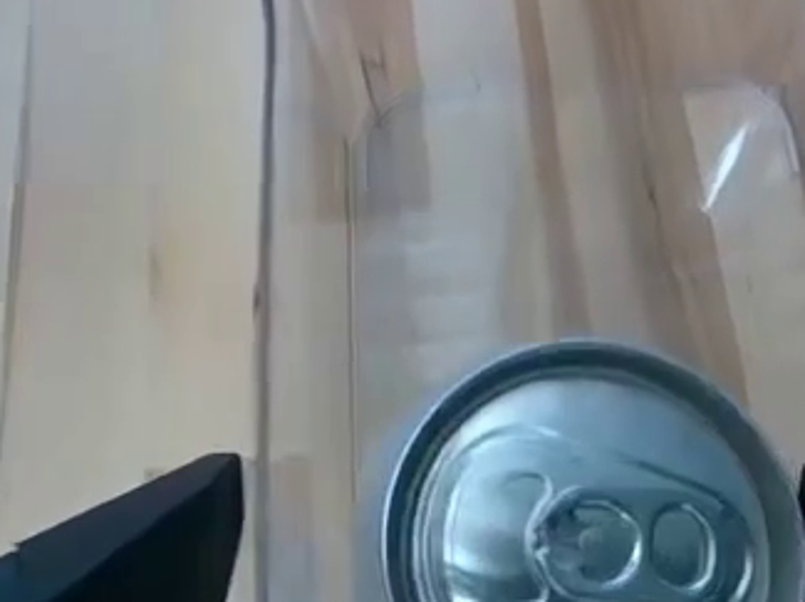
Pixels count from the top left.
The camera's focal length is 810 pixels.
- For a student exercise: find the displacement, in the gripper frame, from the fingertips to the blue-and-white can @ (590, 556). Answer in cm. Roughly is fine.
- right by 1cm; down by 1cm; back by 0cm
